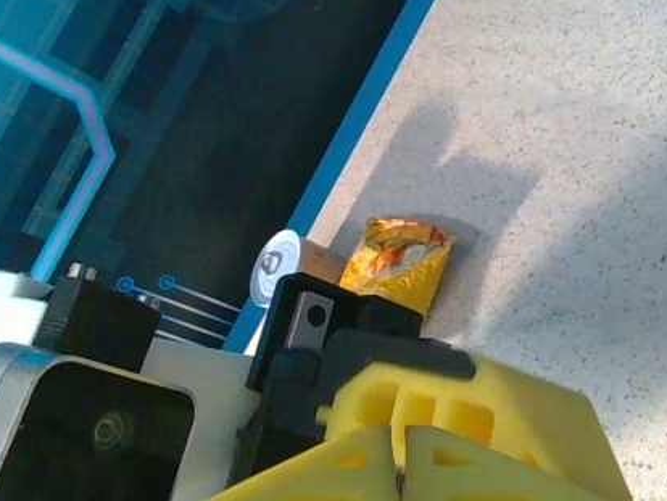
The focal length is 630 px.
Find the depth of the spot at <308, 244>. 0.582 m
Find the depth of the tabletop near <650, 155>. 0.394 m
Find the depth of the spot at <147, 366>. 0.148 m
